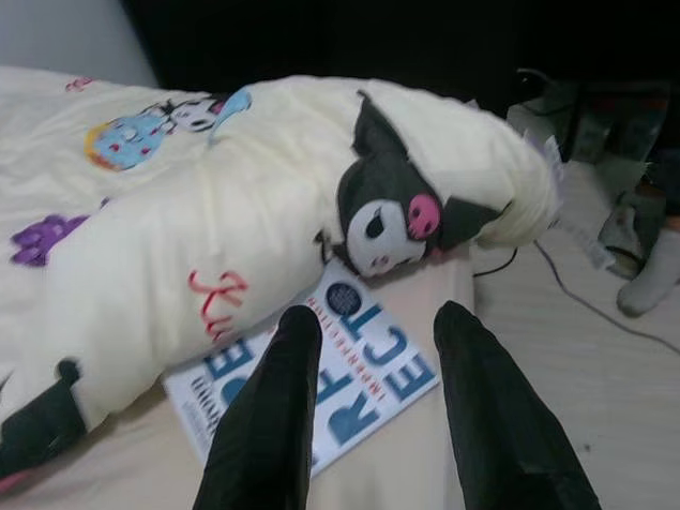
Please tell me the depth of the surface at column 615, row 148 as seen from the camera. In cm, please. About 116.5 centimeters from the camera.
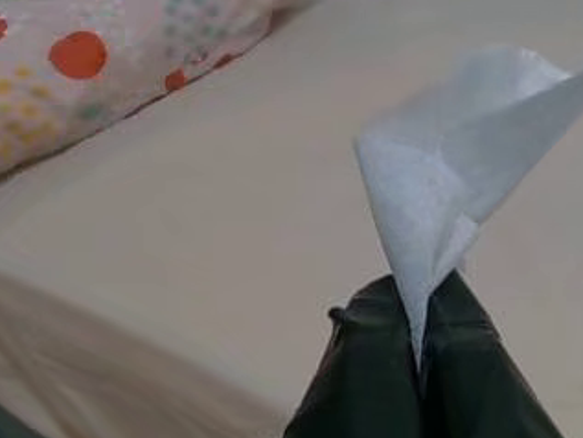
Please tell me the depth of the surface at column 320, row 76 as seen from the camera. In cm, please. About 85.7 centimeters from the camera.
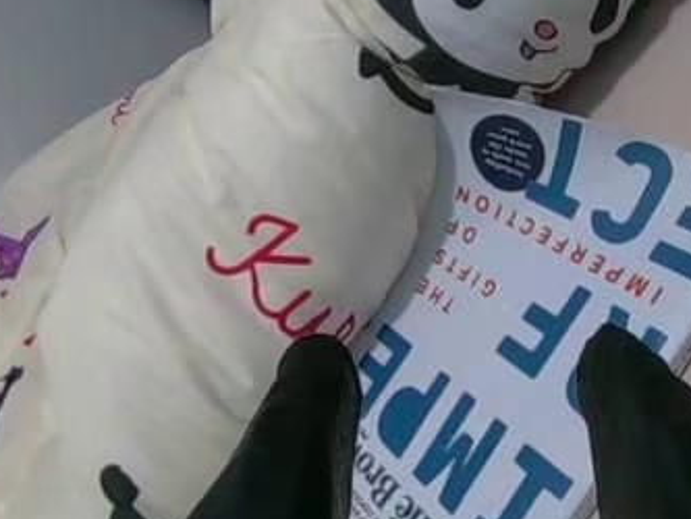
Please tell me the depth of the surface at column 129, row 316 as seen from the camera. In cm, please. About 36.2 centimeters from the camera.
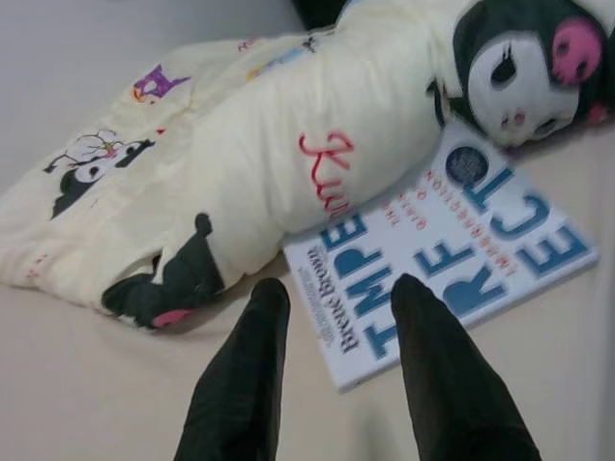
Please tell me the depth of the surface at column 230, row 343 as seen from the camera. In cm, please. About 7.5 centimeters from the camera.
